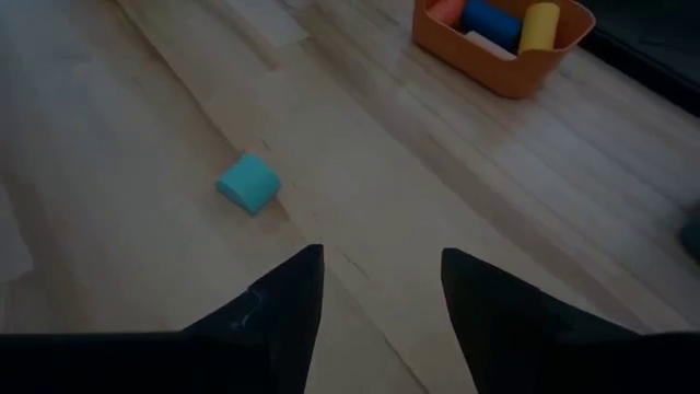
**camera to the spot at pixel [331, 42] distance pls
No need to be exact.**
14 inches

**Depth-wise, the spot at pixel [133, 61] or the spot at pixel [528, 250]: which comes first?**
the spot at pixel [528, 250]

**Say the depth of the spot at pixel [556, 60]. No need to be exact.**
12 inches

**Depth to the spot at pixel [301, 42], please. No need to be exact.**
14 inches

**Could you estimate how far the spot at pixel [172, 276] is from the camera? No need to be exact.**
8 inches

